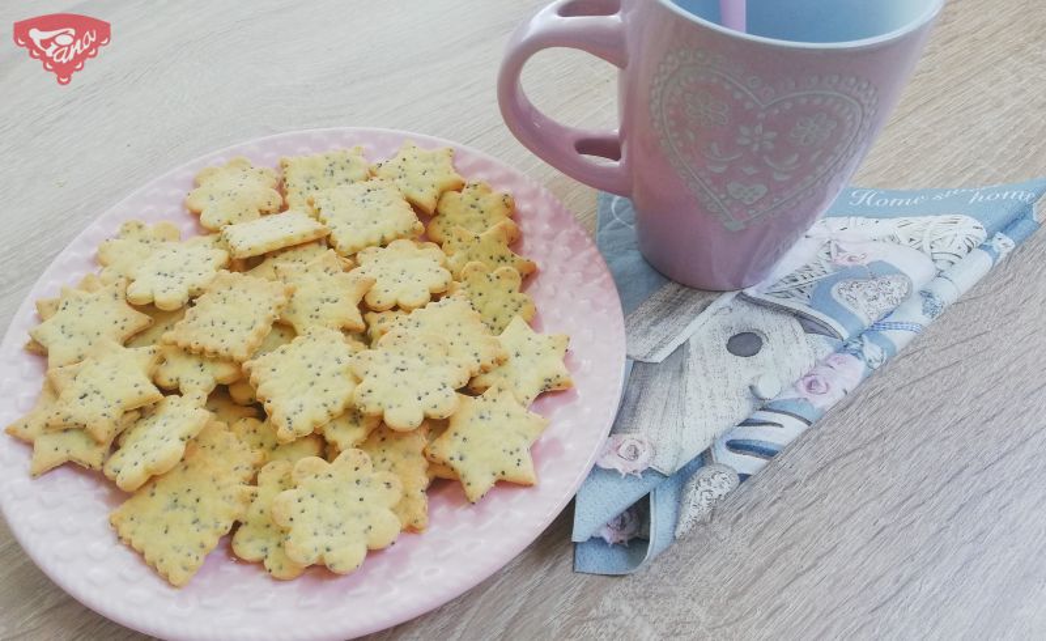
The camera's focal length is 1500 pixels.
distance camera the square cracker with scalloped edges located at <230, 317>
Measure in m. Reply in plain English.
0.519 meters, roughly.

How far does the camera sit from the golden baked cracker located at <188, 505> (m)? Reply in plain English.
0.479 meters from the camera.

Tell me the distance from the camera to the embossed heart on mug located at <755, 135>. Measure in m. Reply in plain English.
Close to 0.478 meters.

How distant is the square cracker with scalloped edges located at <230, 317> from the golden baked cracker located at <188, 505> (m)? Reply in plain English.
Best guess: 0.072 meters.

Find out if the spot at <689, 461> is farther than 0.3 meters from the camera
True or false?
true

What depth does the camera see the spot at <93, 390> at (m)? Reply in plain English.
Around 0.496 meters.

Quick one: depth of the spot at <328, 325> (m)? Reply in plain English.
The spot at <328, 325> sits about 0.521 meters away.

